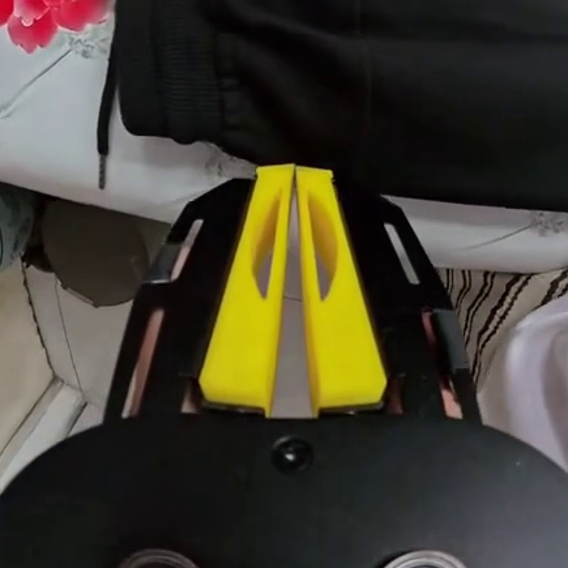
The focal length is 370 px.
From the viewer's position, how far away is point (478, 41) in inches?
5.35

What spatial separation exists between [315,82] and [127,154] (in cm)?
12.0

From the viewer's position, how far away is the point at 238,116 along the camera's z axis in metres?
0.170

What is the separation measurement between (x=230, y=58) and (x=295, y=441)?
166 millimetres

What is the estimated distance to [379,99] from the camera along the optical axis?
0.507ft

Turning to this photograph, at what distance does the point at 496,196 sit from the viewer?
0.584 ft

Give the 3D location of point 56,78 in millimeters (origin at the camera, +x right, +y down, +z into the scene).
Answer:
(-142, -113, 175)

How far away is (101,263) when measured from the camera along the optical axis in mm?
817

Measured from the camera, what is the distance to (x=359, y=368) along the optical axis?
74 mm

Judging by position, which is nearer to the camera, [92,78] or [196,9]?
[196,9]

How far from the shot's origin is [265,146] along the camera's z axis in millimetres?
179

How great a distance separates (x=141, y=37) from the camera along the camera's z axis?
143mm

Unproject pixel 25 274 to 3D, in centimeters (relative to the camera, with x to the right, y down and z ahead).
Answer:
(-120.7, 3.5, 151.6)

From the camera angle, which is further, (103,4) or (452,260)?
(452,260)

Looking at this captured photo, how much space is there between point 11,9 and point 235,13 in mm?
162

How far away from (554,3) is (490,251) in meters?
0.155

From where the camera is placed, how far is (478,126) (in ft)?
0.504

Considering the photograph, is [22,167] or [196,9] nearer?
[196,9]

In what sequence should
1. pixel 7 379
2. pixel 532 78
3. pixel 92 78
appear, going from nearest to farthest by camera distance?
1. pixel 532 78
2. pixel 92 78
3. pixel 7 379

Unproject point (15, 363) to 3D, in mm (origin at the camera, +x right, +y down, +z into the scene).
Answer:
(-1329, 492, 1600)

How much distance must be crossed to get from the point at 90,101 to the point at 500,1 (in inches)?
9.31

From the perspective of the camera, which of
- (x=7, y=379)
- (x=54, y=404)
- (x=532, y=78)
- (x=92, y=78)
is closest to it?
(x=532, y=78)

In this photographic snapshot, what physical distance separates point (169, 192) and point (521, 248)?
22.7 cm
